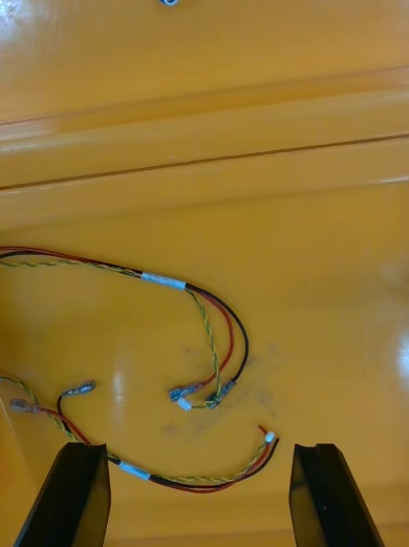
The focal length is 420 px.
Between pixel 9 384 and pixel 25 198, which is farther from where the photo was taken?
pixel 9 384

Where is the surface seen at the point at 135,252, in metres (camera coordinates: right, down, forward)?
(-0.036, -0.011, 0.220)

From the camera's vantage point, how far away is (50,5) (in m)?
0.17

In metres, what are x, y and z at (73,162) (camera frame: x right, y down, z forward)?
(-0.044, -0.038, 0.138)

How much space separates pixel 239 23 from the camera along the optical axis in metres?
0.17

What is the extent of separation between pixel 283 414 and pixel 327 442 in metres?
0.04

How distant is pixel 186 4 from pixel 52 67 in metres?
0.07

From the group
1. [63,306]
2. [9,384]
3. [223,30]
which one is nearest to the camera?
[223,30]

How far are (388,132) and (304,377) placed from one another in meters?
0.16

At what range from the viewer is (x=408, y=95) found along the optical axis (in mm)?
127

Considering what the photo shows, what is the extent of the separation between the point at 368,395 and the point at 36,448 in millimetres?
219

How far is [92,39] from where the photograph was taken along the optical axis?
177mm

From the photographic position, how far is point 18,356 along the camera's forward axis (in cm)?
25.0

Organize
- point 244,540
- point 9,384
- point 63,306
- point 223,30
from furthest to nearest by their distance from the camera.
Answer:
1. point 244,540
2. point 9,384
3. point 63,306
4. point 223,30

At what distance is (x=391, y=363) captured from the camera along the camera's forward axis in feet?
0.81

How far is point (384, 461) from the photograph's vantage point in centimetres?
28.0

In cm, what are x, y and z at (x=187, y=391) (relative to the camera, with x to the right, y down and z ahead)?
(-1.1, 7.2, 25.7)

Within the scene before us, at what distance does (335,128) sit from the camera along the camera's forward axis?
0.13 m

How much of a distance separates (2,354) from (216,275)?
13.9cm

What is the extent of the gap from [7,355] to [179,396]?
107 mm

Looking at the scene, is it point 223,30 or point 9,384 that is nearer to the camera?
point 223,30

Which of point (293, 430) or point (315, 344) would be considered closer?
point (315, 344)

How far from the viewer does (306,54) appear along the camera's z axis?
0.584 ft
